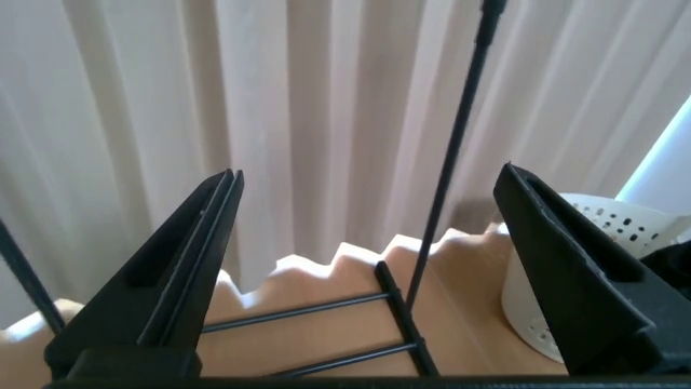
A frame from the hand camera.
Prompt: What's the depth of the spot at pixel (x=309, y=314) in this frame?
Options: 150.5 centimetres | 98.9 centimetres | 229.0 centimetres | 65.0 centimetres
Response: 98.9 centimetres

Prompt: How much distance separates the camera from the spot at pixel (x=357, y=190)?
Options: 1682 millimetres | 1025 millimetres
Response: 1025 millimetres

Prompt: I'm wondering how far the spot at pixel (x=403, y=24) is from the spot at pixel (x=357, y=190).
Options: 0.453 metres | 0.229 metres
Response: 0.453 metres

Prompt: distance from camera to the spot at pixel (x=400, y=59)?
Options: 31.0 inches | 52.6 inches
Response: 31.0 inches

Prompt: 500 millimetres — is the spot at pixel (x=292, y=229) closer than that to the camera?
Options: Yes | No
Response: No

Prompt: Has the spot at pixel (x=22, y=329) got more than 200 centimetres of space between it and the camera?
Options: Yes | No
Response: No

